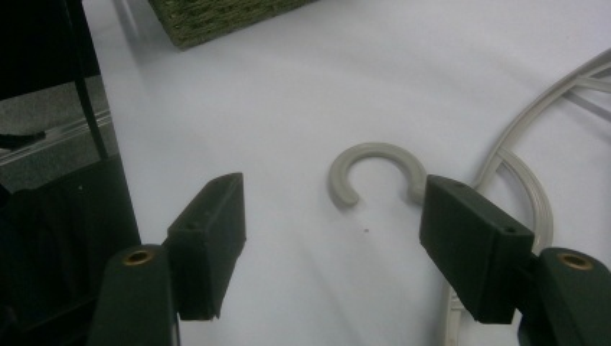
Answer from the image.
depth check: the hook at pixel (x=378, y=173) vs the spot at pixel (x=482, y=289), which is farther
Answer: hook at pixel (x=378, y=173)
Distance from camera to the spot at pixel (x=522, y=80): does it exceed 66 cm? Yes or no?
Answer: No.
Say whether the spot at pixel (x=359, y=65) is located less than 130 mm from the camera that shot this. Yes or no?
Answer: No.
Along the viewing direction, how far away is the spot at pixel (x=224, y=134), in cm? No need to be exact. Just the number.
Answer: 25
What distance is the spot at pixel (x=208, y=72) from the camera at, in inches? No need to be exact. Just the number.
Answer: 12
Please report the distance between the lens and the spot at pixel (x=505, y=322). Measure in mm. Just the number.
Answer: 73
